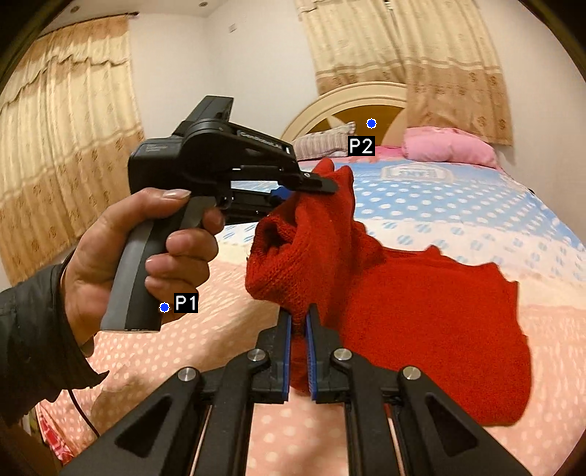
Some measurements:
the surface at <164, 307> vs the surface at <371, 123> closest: The surface at <164, 307>.
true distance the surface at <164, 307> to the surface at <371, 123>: 1.71 metres.
